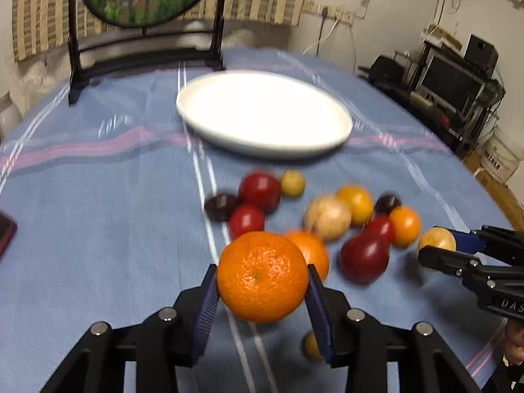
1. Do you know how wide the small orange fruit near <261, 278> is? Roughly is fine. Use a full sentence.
The small orange fruit near <261, 278> measures 4 centimetres across.
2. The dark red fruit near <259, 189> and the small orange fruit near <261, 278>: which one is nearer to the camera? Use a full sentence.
Of the two, the dark red fruit near <259, 189> and the small orange fruit near <261, 278>, the one nearest the camera is the small orange fruit.
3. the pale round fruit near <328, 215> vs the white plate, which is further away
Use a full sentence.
Of the pair the pale round fruit near <328, 215> and the white plate, the one farther out is the white plate.
